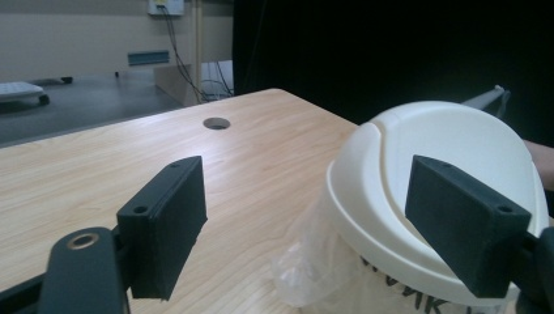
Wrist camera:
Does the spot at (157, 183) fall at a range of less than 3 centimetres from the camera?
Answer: no
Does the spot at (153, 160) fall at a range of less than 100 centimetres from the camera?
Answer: yes
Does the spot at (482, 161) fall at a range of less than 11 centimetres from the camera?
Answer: no
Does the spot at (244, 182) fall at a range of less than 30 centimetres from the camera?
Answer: no
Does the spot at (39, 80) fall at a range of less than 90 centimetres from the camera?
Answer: no
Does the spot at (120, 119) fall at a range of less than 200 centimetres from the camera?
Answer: yes
